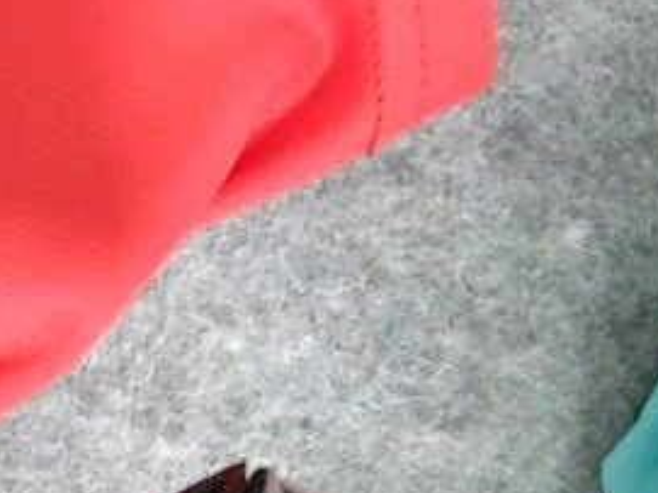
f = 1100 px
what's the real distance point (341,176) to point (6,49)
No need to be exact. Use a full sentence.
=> The distance from point (341,176) to point (6,49) is 5 cm.
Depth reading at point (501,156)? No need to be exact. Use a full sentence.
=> The estimated depth of point (501,156) from the camera is 16 cm.
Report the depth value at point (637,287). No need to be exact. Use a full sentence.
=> From where the picture was taken, point (637,287) is about 17 cm away.
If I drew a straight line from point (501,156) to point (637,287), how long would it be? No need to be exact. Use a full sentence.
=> The Euclidean distance from point (501,156) to point (637,287) measures 3 cm.
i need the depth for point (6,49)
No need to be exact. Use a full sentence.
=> The distance between the lens and point (6,49) is 14 cm.
